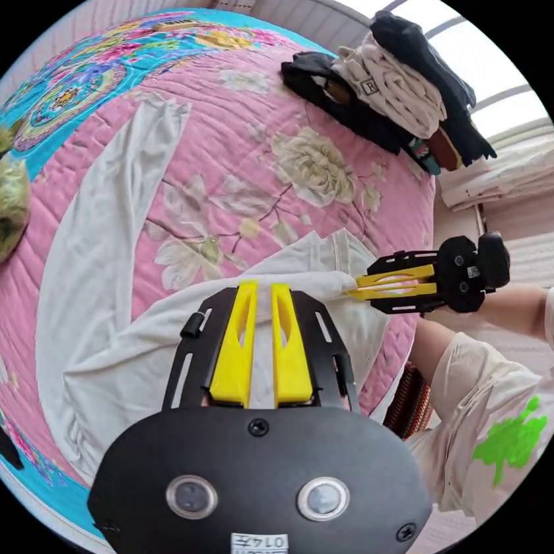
depth of pixel [282, 385]: 2.5 in
depth of pixel [325, 389]: 2.4 in
depth of pixel [114, 390]: 5.7 in
